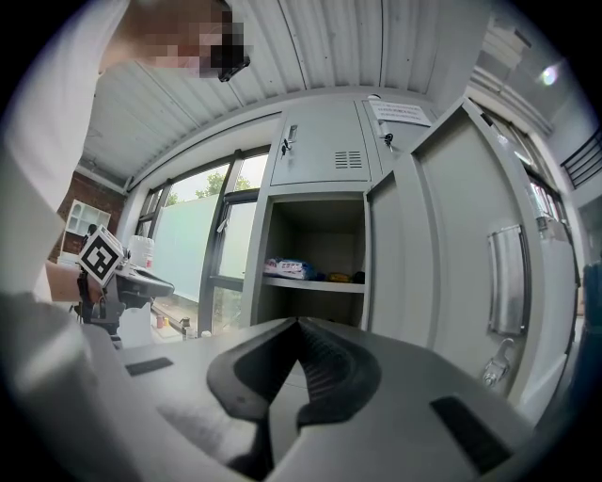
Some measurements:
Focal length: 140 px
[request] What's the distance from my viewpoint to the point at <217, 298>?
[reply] 114.7 centimetres
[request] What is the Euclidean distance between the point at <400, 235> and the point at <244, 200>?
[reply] 132.3 centimetres
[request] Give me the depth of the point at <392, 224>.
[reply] 22.1 centimetres
